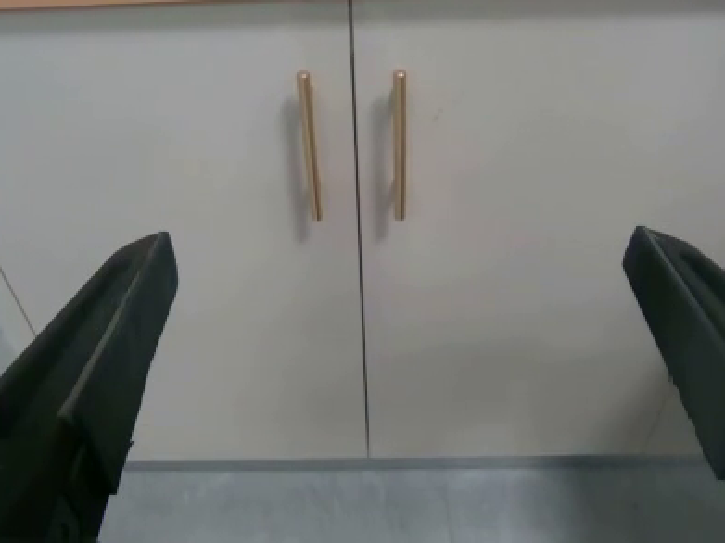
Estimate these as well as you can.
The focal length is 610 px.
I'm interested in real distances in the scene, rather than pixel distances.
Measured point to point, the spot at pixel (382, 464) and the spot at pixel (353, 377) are twenty-eight centimetres apart.
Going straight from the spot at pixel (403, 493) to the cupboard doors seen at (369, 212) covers fifty-four centimetres.
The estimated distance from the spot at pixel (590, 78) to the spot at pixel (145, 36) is thirty-seven centimetres.
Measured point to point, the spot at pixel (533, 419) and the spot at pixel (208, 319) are forty-five centimetres apart.
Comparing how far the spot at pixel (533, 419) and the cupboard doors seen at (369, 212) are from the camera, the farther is the spot at pixel (533, 419).
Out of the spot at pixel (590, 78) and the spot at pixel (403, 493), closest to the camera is the spot at pixel (590, 78).
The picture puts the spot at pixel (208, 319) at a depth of sixty-nine centimetres.
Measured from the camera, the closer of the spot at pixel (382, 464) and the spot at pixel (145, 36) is the spot at pixel (145, 36).
